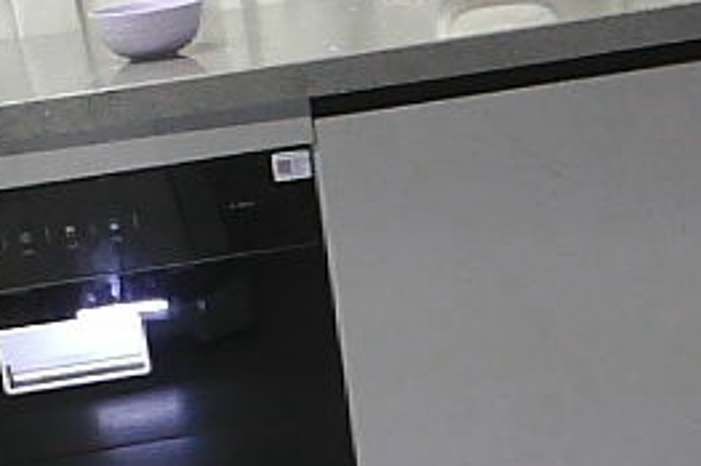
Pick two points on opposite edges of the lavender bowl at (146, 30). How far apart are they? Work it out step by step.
Actual size ~ 11.7 cm
Opposite edges: (99, 36), (202, 23)
Apparent size = sqrt((202 - 99)**2 + (36 - 23)**2) = 104 px
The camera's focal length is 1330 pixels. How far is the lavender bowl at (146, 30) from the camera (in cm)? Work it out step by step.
Depth = focal length * actual size / apparent size = 1330 * 11.7 / 104 = 149.6 cm
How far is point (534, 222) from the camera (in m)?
1.46
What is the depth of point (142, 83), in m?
1.37
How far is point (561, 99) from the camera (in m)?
1.41
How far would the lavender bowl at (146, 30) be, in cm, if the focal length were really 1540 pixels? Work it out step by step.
Depth = focal length * actual size / apparent size = 1540 * 11.7 / 104 = 173.2 cm
